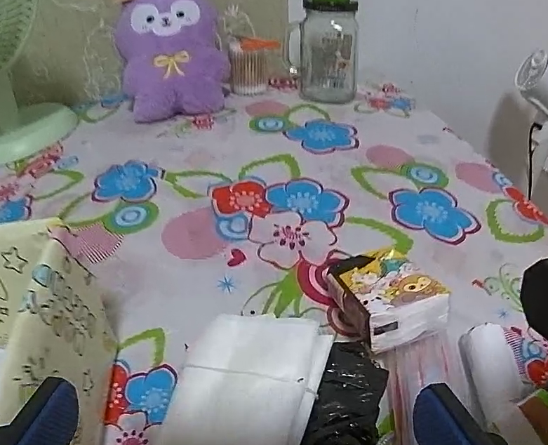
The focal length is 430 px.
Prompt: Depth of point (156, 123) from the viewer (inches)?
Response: It's about 20.7 in away.

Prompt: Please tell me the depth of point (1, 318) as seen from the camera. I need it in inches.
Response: It's roughly 8.1 in from the lens.

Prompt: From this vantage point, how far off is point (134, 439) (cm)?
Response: Around 19.5 cm.

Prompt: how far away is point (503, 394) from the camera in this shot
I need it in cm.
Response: 19.8 cm.

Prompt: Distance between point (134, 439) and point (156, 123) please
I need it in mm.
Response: That's roughly 415 mm.

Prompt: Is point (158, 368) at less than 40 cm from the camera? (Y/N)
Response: Y.

